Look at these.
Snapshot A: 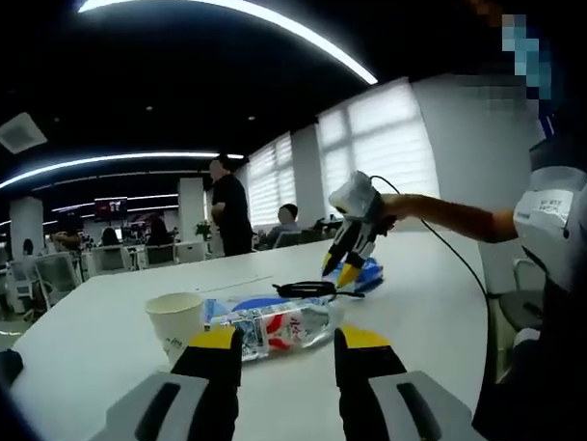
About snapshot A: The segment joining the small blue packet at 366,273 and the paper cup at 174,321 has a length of 39.1 centimeters.
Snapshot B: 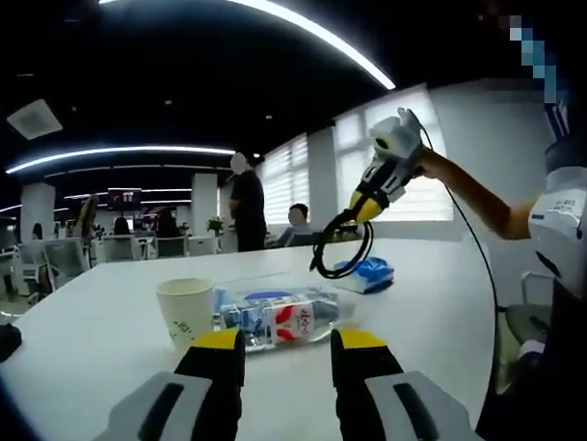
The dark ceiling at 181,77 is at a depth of 202.9 centimeters.
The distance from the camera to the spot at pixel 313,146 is 356.5 centimeters.
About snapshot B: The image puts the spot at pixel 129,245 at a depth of 202.1 centimeters.
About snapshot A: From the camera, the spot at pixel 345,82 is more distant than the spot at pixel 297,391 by 239.5 centimeters.
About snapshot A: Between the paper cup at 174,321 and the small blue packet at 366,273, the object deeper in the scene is the small blue packet.
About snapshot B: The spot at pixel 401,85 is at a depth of 203.1 centimeters.
